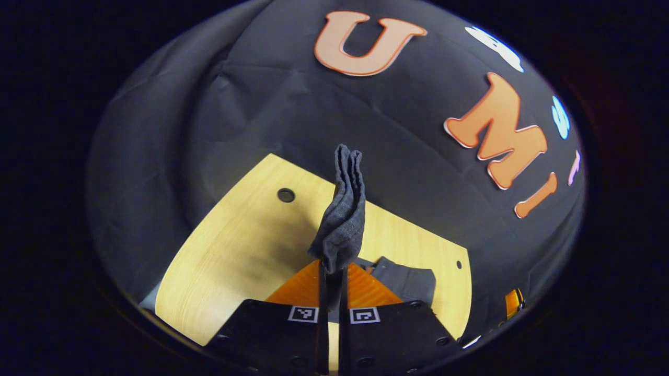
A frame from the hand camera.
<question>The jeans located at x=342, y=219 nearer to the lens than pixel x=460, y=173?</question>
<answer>Yes.</answer>
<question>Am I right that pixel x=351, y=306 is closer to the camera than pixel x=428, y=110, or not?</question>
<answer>Yes.</answer>
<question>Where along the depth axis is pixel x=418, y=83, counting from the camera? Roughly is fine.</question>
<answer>Roughly 12 inches.</answer>
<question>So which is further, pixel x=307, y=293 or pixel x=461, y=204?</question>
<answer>Pixel x=461, y=204.</answer>
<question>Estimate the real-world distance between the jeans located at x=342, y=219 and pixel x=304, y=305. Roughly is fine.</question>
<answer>Roughly 3 inches.</answer>
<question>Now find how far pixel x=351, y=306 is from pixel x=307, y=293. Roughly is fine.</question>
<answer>Roughly 1 inch.</answer>
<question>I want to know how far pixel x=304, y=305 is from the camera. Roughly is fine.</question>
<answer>Roughly 3 inches.</answer>
